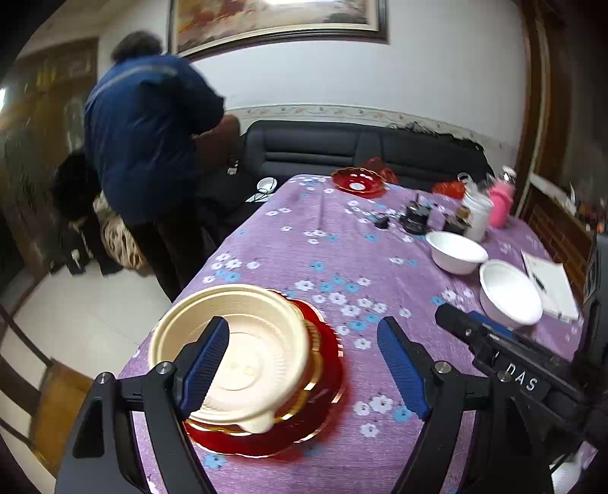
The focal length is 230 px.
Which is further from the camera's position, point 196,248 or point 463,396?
point 196,248

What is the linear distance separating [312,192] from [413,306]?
17.13 inches

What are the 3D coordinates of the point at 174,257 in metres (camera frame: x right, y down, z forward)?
(-0.509, 0.004, 0.826)

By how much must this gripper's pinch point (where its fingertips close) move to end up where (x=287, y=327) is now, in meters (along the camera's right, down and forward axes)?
(-0.014, 0.032, 0.080)

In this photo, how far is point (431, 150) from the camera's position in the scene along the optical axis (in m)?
1.269

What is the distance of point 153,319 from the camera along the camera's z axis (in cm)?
115.4

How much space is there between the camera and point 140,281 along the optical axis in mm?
1383

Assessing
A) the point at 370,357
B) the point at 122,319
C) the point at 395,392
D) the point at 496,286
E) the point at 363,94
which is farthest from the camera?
the point at 363,94

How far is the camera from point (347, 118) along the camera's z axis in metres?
1.483

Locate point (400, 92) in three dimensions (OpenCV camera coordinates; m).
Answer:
(0.690, -1.169, 1.260)

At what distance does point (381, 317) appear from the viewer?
1.043 feet

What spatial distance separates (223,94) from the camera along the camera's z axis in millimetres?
1534

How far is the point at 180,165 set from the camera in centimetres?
65.2

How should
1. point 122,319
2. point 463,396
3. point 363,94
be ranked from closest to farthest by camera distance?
point 463,396, point 122,319, point 363,94

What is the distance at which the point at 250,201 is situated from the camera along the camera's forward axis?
55.21 inches

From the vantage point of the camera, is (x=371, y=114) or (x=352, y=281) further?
(x=371, y=114)

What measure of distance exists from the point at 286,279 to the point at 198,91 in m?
0.670

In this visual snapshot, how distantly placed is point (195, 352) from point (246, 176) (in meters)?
1.567

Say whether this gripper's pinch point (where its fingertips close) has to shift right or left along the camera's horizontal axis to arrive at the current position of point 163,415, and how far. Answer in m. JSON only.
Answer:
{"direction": "left", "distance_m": 0.044}

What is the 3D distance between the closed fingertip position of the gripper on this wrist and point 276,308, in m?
0.098

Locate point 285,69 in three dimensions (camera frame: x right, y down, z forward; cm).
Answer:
(-13.6, -140.0, 133.7)

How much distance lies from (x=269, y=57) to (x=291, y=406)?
6.564ft

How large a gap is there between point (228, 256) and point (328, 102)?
156.6 centimetres

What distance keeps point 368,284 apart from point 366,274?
0.082 ft

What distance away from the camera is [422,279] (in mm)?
375

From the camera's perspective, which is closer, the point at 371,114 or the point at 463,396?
the point at 463,396

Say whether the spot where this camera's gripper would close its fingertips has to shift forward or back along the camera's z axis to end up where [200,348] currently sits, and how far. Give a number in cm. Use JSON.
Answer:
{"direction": "back", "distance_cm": 4.3}
